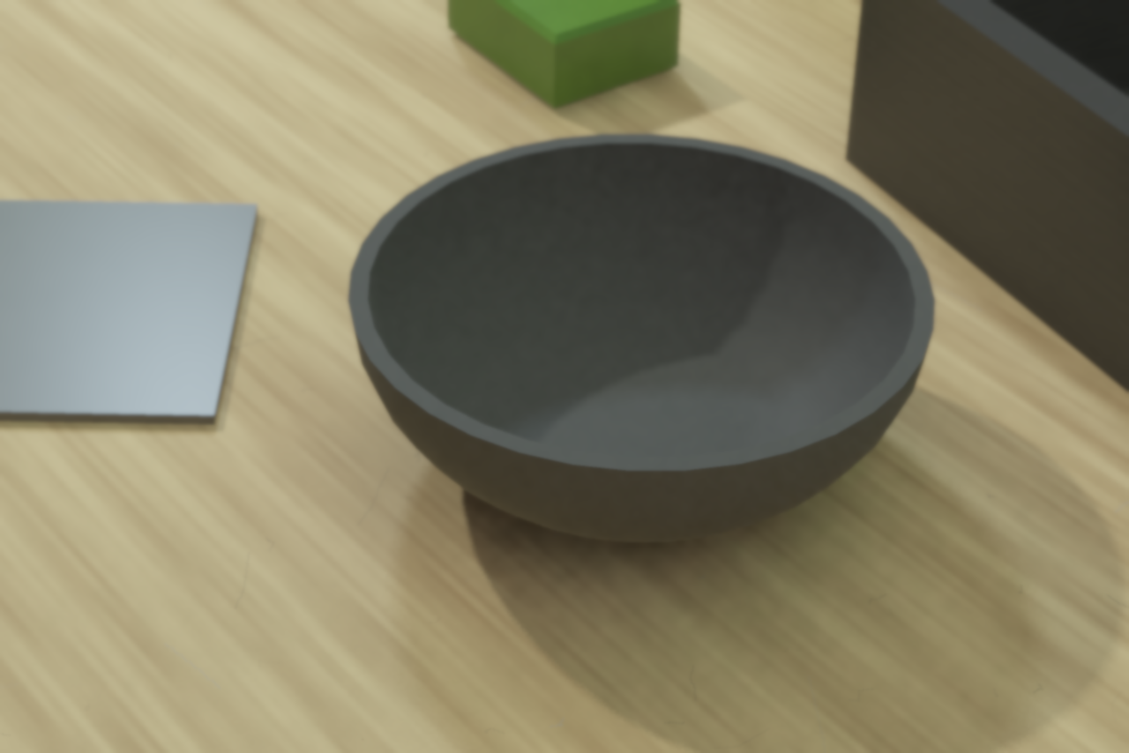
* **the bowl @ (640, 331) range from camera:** 39.3 centimeters.
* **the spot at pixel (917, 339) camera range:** 34.8 centimeters.
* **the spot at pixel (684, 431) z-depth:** 37.3 centimeters.
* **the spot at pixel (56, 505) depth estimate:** 36.3 centimeters.
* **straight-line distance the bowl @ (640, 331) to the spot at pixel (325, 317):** 5.4 centimeters.
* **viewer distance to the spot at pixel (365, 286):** 35.7 centimeters.
